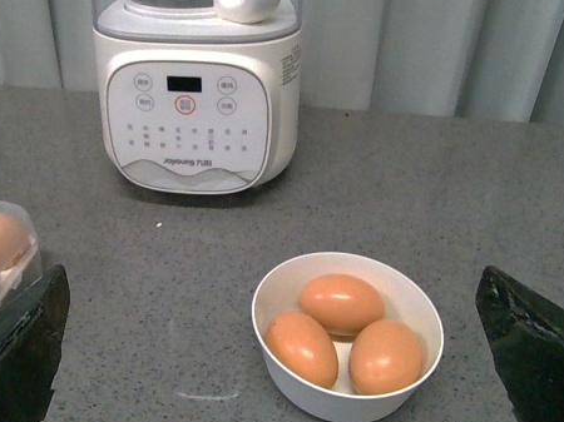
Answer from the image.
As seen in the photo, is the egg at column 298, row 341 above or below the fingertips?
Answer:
below
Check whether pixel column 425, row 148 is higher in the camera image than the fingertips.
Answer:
yes
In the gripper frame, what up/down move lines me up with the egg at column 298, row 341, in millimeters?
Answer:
182 millimeters down
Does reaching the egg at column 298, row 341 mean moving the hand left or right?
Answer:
right
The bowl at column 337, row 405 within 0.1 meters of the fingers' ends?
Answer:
no
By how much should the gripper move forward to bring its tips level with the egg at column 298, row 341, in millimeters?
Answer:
140 millimeters
